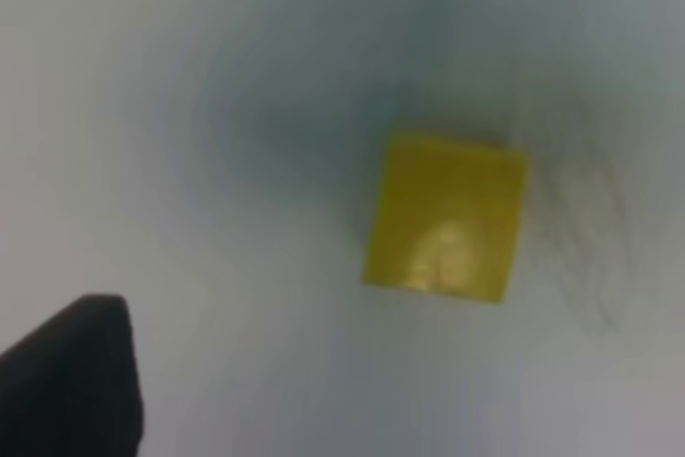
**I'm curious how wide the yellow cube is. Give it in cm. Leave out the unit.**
3.9

